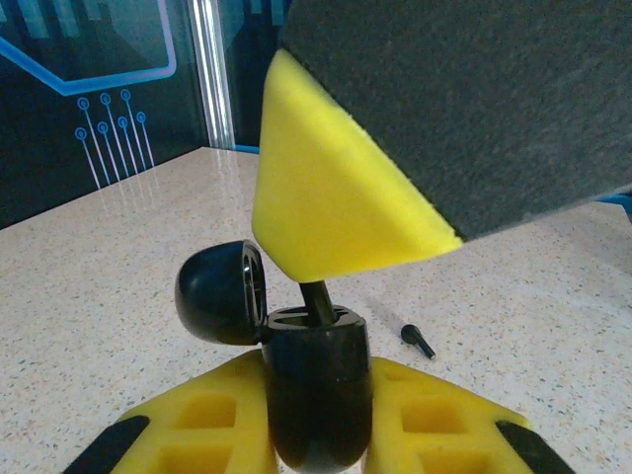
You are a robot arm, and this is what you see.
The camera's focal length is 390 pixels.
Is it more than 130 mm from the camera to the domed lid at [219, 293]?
No
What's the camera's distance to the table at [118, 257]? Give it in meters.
From the lens, the table at [118, 257] is about 0.417 m away.
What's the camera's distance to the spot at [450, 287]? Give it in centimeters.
From the lens, the spot at [450, 287] is about 35.3 cm away.
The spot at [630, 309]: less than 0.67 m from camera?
Yes
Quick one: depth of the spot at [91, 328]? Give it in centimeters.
From the viewpoint of this photo, the spot at [91, 328] is 32.0 cm away.
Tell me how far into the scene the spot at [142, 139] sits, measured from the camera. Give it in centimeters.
Relative to the camera, the spot at [142, 139] sits at a depth of 65.1 cm.
